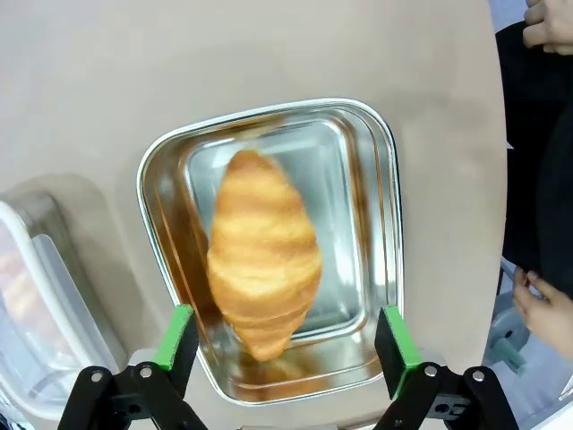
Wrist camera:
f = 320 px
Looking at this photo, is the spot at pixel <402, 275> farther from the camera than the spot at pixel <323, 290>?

No.

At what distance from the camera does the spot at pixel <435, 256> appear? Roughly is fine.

~237 millimeters.

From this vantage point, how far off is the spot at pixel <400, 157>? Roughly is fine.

~208 millimeters.

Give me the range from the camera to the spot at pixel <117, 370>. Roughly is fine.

~203 millimeters.

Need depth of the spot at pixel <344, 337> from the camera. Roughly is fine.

~233 millimeters.

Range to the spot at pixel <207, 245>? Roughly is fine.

~212 millimeters.

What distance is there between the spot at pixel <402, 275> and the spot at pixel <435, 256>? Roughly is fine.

~82 millimeters.

